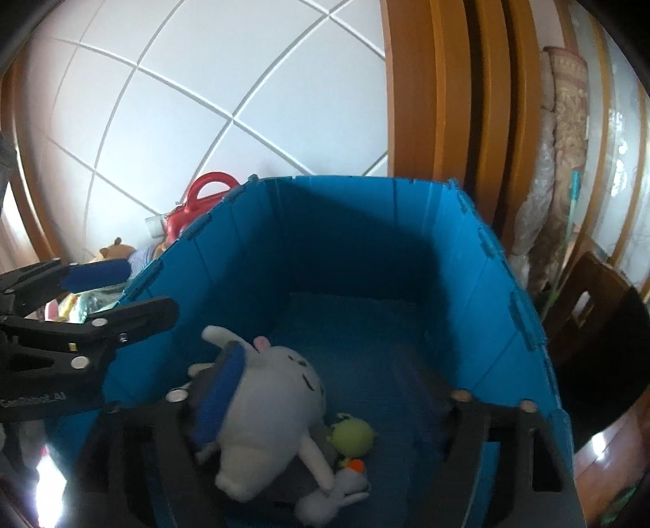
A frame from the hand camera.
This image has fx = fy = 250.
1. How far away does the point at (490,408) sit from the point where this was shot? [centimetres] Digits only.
6.3
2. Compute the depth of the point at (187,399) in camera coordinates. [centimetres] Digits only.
6.9
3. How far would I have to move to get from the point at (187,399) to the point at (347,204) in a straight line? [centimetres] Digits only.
45.4
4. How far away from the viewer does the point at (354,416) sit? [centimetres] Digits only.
37.9
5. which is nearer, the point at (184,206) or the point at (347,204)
point at (347,204)
